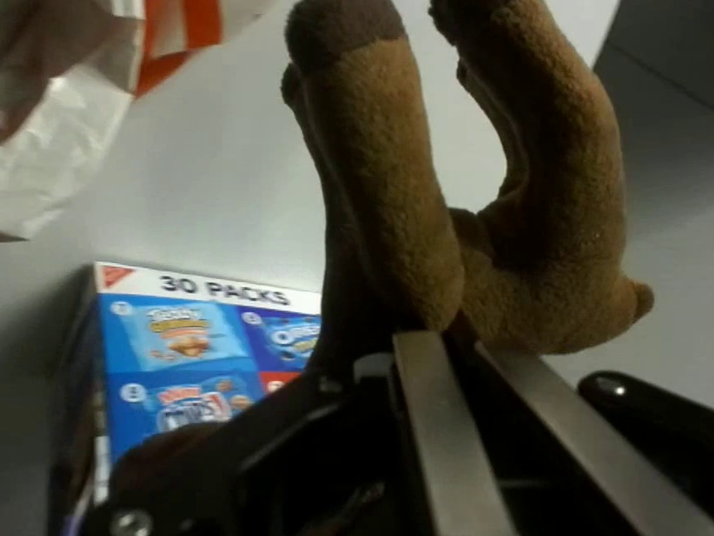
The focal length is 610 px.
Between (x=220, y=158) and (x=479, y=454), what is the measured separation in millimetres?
423

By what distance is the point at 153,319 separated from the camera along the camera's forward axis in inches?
18.45

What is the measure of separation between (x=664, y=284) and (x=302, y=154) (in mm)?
643

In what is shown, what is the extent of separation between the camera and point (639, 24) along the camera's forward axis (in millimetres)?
1083

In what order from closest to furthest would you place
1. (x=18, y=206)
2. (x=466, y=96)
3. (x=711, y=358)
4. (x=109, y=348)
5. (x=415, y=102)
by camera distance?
(x=415, y=102)
(x=18, y=206)
(x=109, y=348)
(x=466, y=96)
(x=711, y=358)

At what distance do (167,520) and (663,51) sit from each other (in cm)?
116.4

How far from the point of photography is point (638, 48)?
42.15 inches

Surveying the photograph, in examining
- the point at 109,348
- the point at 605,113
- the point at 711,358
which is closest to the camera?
the point at 605,113

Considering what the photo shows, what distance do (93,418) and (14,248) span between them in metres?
0.16

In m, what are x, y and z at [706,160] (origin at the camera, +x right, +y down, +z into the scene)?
(0.516, -0.160, 0.936)

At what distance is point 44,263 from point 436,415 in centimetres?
46.5

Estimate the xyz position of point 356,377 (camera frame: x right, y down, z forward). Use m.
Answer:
(0.000, 0.023, 0.132)

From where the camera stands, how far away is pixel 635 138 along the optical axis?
1.01m

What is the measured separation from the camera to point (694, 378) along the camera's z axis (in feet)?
2.78

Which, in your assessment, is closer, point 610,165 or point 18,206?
point 610,165

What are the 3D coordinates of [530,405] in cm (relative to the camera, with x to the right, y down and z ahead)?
(3.0, 2.4, 11.0)

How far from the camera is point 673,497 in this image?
0.280 feet

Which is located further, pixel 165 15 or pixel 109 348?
pixel 109 348

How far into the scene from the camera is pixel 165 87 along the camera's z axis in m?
0.43

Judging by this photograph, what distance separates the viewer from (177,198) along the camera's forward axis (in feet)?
1.61

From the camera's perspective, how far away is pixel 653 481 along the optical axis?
89mm

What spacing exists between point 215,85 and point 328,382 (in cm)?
36.9
